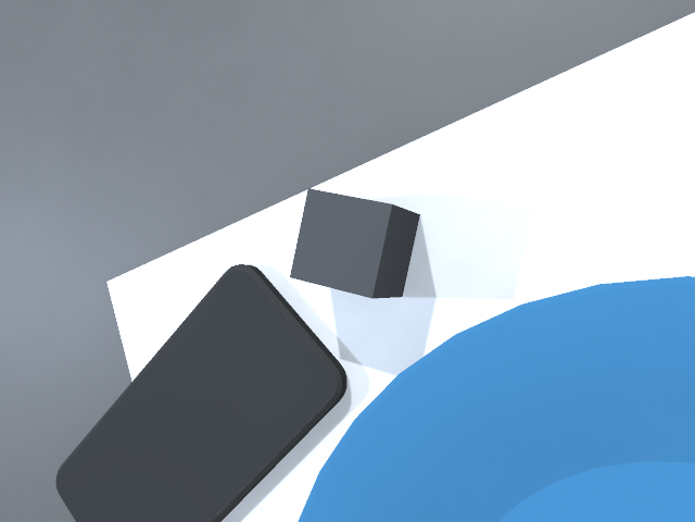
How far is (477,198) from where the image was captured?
0.218 m

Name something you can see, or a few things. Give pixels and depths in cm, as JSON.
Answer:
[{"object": "phone", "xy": [206, 411], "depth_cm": 25.0}, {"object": "block", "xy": [354, 245], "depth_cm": 20.3}]

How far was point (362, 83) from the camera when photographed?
0.785 feet

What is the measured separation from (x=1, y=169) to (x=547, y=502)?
29.5 centimetres

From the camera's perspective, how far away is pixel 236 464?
0.799 ft

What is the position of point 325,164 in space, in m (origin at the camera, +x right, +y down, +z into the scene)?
(-0.009, -0.038, 0.244)

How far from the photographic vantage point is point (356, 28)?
0.241 meters

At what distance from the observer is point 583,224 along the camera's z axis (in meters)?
0.204

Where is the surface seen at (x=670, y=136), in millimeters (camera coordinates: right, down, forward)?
(102, -39, 195)

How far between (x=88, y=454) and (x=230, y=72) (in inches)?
6.97

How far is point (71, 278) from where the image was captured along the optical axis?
0.295 metres

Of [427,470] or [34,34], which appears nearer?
[427,470]

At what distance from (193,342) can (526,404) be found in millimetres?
133

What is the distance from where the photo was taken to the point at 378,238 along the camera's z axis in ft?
0.654

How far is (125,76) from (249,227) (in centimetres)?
9.9

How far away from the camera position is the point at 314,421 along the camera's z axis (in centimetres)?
23.2

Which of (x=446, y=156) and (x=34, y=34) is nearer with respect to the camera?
(x=446, y=156)

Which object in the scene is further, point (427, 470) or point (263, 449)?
point (263, 449)
